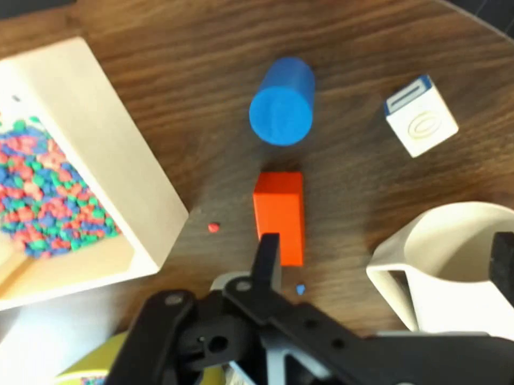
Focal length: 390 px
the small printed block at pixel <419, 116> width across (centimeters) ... 3.0
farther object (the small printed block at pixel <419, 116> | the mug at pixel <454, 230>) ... mug
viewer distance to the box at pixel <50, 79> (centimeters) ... 19.3
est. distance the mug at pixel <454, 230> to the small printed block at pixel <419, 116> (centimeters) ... 9.2
